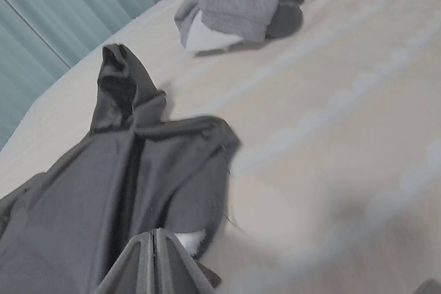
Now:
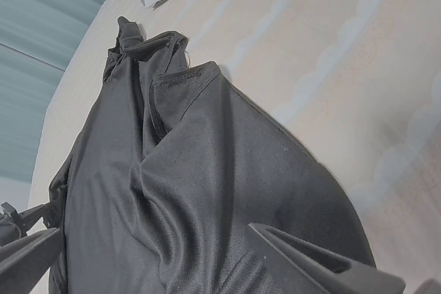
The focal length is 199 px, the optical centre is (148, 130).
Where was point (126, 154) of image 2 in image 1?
[79, 274]
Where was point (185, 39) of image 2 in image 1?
[236, 144]
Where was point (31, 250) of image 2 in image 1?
on the gripper
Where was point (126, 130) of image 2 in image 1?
[93, 233]
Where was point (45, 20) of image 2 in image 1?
[71, 10]
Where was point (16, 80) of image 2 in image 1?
[19, 57]
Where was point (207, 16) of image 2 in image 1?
[285, 124]
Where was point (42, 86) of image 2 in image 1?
[42, 74]
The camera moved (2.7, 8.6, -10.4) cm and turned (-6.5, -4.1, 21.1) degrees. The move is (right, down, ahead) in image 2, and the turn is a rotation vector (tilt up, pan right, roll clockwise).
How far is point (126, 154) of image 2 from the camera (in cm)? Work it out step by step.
In image 1: (79, 274)
Lens distortion: too large to triangulate
Depth ≈ 26.5 cm
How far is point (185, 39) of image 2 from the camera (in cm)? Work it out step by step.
In image 1: (236, 144)
Lens distortion: too large to triangulate
Depth ≈ 24.4 cm
